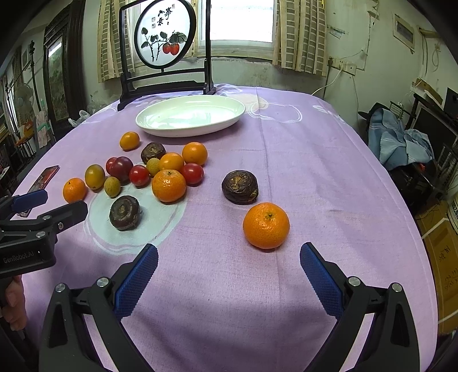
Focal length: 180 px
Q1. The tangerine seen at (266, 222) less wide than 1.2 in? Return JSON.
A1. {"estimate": false}

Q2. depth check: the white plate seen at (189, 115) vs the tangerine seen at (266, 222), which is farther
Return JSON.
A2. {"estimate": "white plate"}

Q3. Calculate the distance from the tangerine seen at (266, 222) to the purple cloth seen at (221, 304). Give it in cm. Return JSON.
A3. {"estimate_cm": 8.2}

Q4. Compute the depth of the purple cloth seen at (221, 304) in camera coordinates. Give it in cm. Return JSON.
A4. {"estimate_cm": 13.0}

